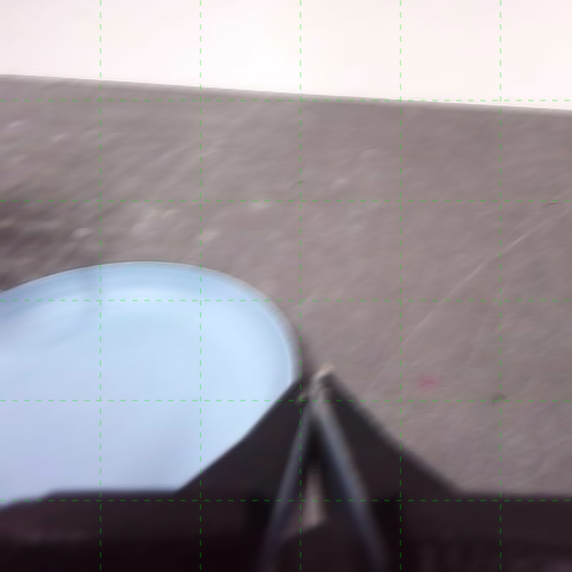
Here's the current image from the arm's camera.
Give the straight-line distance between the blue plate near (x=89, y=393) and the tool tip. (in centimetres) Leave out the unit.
19.4
